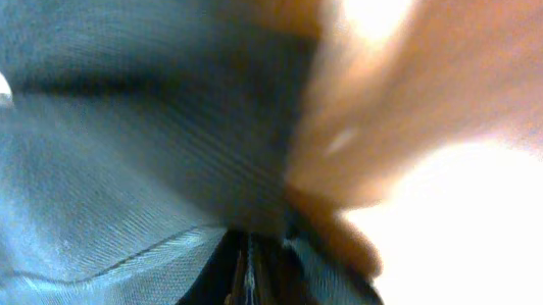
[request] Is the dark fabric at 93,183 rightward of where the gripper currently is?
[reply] Nope
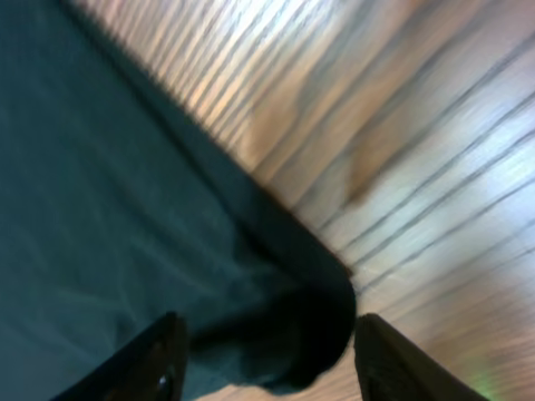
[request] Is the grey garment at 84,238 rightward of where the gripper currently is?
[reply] Nope
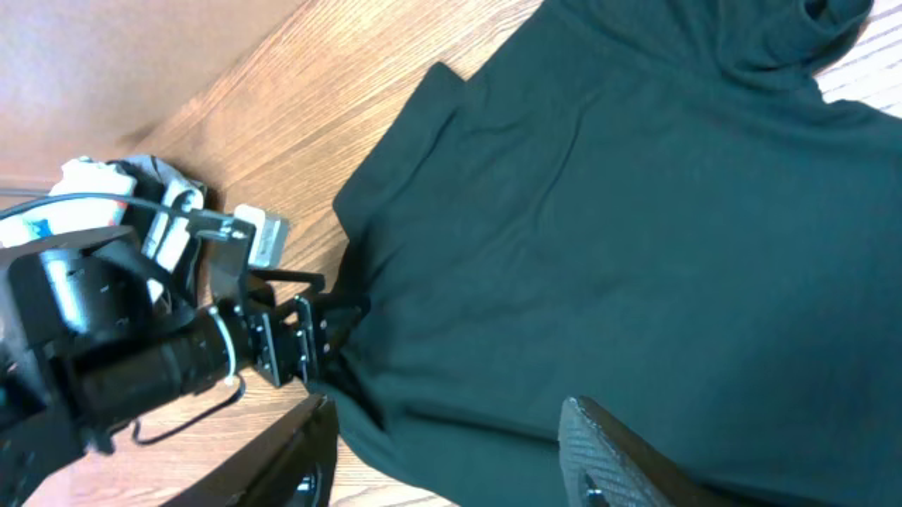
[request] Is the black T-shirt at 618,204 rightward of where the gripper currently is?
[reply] Yep
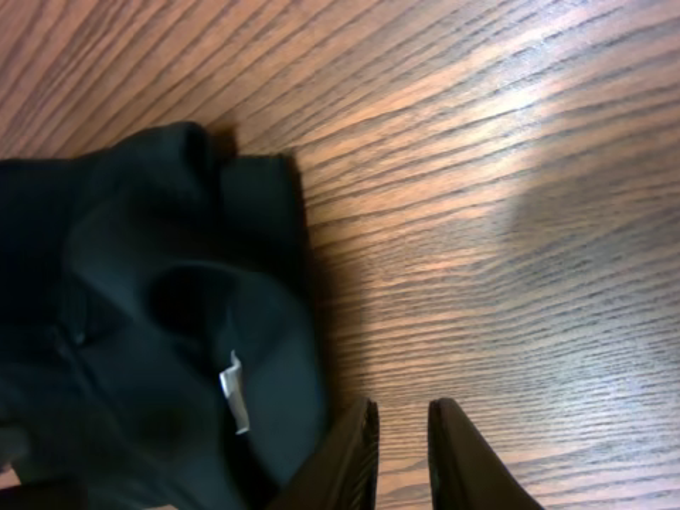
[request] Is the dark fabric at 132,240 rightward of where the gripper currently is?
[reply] Nope
